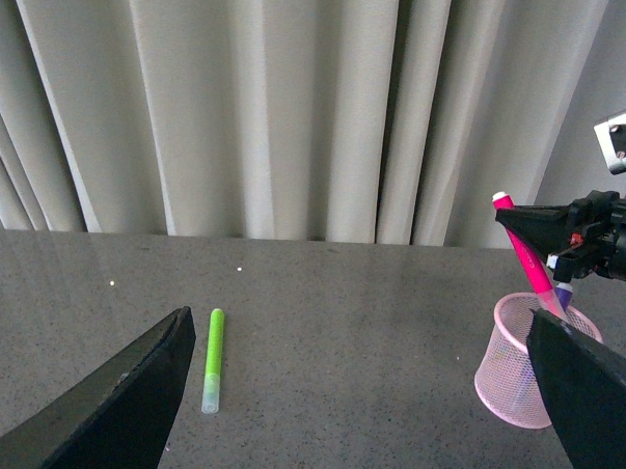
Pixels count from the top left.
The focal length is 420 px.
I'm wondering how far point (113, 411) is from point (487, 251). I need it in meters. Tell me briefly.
The estimated distance from point (113, 411) to point (487, 251) is 0.678 meters.

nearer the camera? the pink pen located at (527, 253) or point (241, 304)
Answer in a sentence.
Of the pink pen located at (527, 253) and point (241, 304), the shallower in depth is the pink pen located at (527, 253).

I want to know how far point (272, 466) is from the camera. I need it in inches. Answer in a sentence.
Seen from the camera, point (272, 466) lies at a depth of 13.7 inches.

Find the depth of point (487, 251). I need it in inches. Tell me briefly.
The camera sees point (487, 251) at a depth of 26.3 inches.

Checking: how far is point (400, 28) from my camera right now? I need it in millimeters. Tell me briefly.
The distance between the lens and point (400, 28) is 517 millimeters.

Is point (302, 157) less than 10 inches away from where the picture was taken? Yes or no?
no

